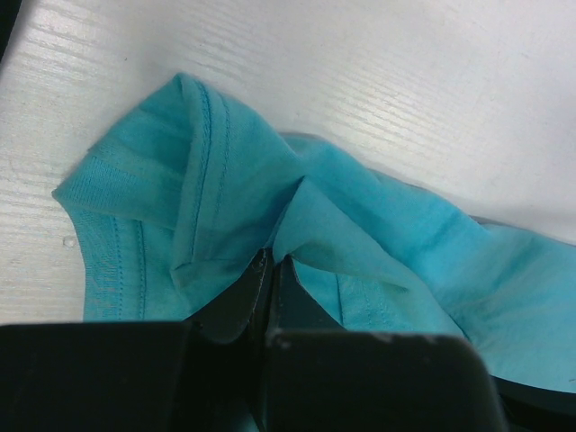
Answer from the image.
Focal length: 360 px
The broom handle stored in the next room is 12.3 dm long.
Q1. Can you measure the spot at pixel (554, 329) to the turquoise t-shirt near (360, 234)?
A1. 216 millimeters.

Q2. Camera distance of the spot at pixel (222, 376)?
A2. 50 millimeters.

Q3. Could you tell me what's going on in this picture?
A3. A dark gripper is at a crumpled piece of turquoise fabric with stitched edges, which lies on a pale surface.

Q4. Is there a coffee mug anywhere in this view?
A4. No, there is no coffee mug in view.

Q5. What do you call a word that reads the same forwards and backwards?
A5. It is called a palindrome.

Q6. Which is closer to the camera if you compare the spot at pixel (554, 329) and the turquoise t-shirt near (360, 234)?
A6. The turquoise t-shirt near (360, 234).

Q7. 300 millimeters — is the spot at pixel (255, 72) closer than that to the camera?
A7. Yep.

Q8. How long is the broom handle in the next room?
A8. The broom handle is 12.3 dm long.

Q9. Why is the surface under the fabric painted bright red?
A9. It isn't red; it's pale and whitish.

